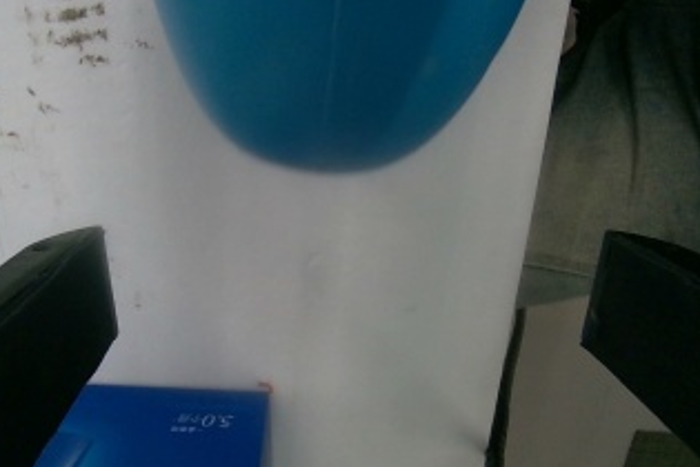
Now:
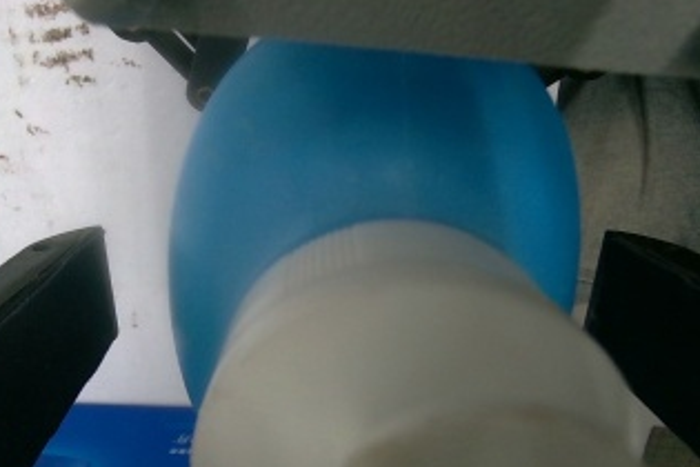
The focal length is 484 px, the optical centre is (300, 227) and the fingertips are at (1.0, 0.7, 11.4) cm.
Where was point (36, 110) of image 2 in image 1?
[48, 88]
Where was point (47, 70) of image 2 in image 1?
[61, 49]
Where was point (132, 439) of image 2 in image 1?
[134, 418]
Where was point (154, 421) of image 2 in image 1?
[156, 401]
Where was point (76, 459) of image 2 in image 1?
[78, 435]
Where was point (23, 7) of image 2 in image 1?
out of view
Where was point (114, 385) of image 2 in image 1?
[116, 366]
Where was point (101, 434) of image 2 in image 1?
[103, 413]
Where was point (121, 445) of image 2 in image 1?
[123, 424]
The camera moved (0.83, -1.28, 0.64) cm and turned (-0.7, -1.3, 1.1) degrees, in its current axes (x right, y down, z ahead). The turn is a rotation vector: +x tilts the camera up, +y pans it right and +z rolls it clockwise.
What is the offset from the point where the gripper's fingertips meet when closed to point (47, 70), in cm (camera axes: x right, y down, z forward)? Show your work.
In image 1: (61, 49)
Lens distortion: small
With the camera's turn undone = (61, 49) rotated by (0.7, 1.3, -1.1) degrees = (70, 49)
Disparity in x = 70 − 47 = 23 px
Pixels from centre = 70 − 300 = -230 px
Depth = (focal length × move right − pixels from centre × move ahead) ÷ disparity = (484 × 0.83 − (-230) × 0.64) ÷ 23 = (401.72 − (-147.2)) ÷ 23 = 548.92 ÷ 23 = 23.9 cm
Right of the camera = (x − centre x) × depth ÷ focal length = (47 − 300) × 23.9 ÷ 484 = -12.5 cm
Down from the camera = (y − centre y) × depth ÷ focal length = (70 − 227) × 23.9 ÷ 484 = -7.8 cm
Offset = (right, down, depth) − fingertips = (-12.5, -7.8, 23.9) − (1.0, 0.7, 11.4) = (-13.5, -8.5, 12.5) cm
If I closed now, would that point be between the fingertips? no
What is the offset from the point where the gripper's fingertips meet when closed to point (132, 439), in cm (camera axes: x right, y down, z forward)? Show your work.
In image 1: (134, 418)
Lens distortion: small
With the camera's turn undone = (134, 418) rotated by (0.7, 1.3, -1.1) degrees = (151, 413)
Disparity in y = 413 − 439 = -26 px
Pixels from centre = 413 − 227 = 186 px
Depth = (focal length × move down − pixels from centre × move ahead) ÷ disparity = (484 × (-1.28) − 186 × 0.64) ÷ (-26) = (-619.52 − 119.04) ÷ (-26) = -738.56 ÷ (-26) = 28.4 cm
Right of the camera ≈ -10.0 cm
Down from the camera ≈ 12.5 cm
Offset = (right, down, depth) − fingertips = (-10.0, 12.5, 28.4) − (1.0, 0.7, 11.4) = (-11.0, 11.8, 17.0) cm
If I closed now, would that point be between the fingertips? no
